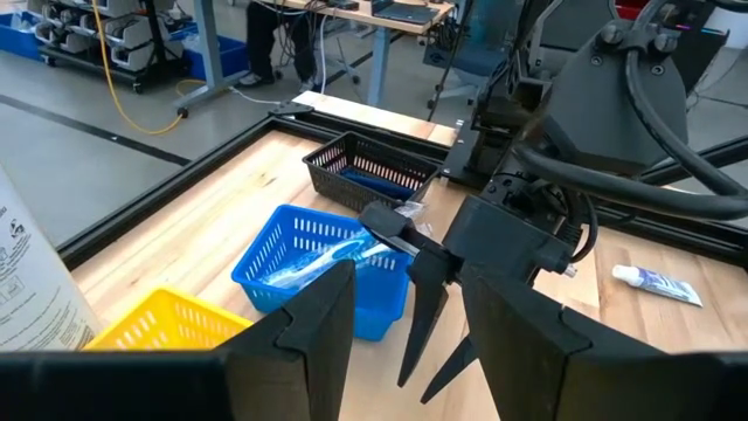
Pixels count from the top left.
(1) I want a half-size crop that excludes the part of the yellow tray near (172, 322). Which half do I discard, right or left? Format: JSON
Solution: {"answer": "left"}
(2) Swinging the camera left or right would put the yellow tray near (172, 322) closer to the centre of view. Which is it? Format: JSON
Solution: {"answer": "left"}
